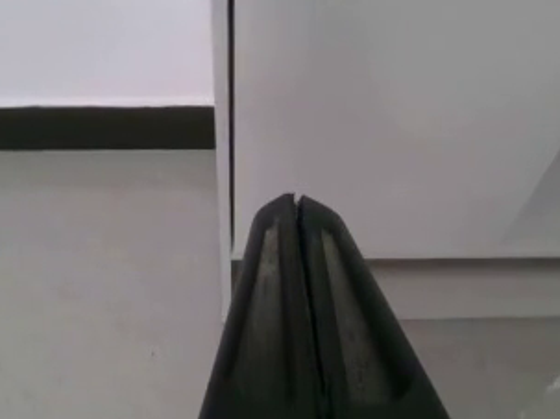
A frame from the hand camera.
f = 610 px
(1) Could you estimate how far the spot at pixel 226,143 is from the camera? Use mm.
Solution: 393 mm
(2) Work out which of the spot at pixel 85,370 and the spot at pixel 363,11 is closer to the camera.
Solution: The spot at pixel 363,11
(3) distance from the spot at pixel 226,143 to the spot at pixel 477,283? Use mm.
Solution: 341 mm
